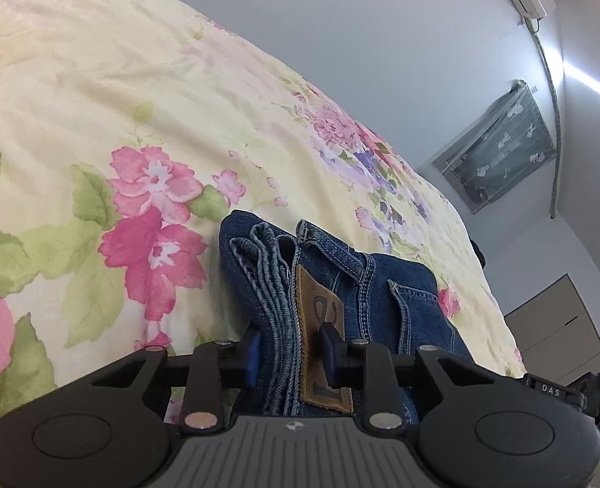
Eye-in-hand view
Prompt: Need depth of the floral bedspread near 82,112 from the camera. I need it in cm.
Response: Approximately 16.9 cm.

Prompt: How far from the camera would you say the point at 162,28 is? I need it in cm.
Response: Approximately 34.6 cm.

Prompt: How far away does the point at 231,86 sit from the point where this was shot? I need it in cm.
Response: Approximately 36.5 cm.

